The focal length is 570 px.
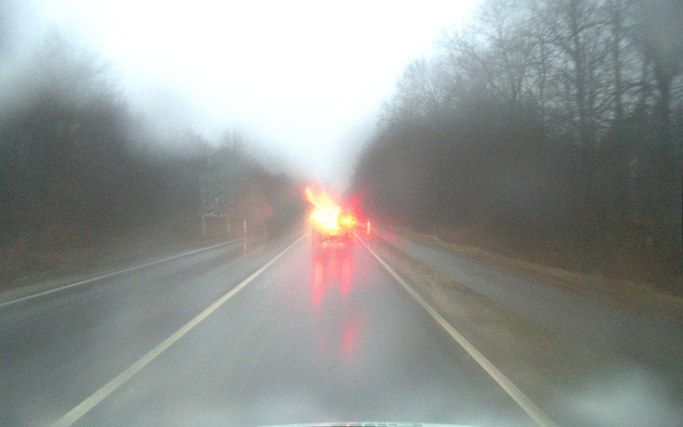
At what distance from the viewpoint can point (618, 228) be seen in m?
18.8

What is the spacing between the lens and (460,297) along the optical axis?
10.8 metres

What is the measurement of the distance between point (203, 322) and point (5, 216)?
80.5 feet

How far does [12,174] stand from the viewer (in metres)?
28.3

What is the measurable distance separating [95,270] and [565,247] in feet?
53.8

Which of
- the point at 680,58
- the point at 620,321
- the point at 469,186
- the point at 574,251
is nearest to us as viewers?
the point at 620,321

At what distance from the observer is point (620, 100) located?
66.4ft

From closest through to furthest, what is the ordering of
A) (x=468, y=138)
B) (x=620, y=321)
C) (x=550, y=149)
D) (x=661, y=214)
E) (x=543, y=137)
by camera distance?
(x=620, y=321), (x=661, y=214), (x=543, y=137), (x=550, y=149), (x=468, y=138)

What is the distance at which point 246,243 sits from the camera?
38.8 meters

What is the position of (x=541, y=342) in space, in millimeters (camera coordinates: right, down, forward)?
(2374, 1541, 7026)

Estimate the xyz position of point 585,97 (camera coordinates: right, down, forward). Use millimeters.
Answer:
(8338, -3743, 20075)

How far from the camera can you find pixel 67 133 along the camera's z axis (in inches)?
1258

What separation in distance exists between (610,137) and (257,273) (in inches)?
541

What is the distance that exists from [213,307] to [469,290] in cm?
507

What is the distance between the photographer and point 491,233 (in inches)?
1318

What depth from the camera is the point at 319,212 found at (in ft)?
74.8

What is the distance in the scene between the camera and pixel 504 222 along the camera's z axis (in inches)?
1217

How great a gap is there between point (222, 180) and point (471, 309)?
1316 inches

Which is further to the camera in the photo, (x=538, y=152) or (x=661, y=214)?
(x=538, y=152)

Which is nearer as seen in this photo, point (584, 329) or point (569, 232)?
point (584, 329)

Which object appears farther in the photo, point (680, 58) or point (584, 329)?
point (680, 58)

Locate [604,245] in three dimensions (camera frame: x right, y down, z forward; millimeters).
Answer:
(8554, 1116, 19067)

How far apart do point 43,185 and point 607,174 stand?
25001 millimetres
